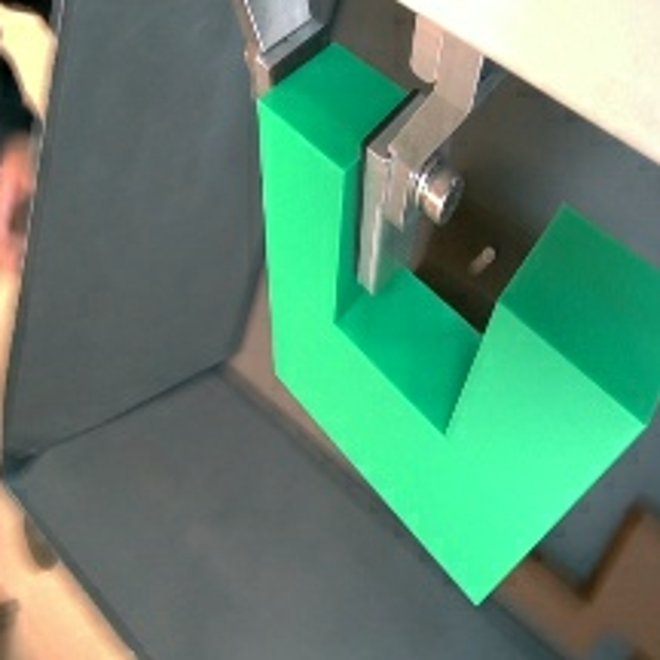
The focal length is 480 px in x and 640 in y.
Input: Looking from the camera, how much further away is the surface at (47, 258) than the surface at (575, 444) in mm? Roughly is fine. Answer in JSON.
Output: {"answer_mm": 323}
Input: the surface at (126, 499) further from lens than the surface at (334, 258)
Answer in JSON.
Output: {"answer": true}
Input: Find the distance between the surface at (59, 395) and the camera. Measure in mm. Roughly is fine. Answer in JSON.
Output: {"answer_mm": 466}
Input: If you stretched a string from the surface at (47, 258) straight to the surface at (59, 395), how long would it be in mm? Roughly is fine. Answer in JSON.
Output: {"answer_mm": 109}
Input: Give the 3D distance separating the surface at (87, 346) and the surface at (126, 499). Measure in mm. Roughly is fine. Answer in JSON.
Output: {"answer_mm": 119}
Input: What's the camera depth reading for the surface at (438, 288) in mm? Roughly is fine. Answer in JSON.
Output: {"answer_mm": 408}
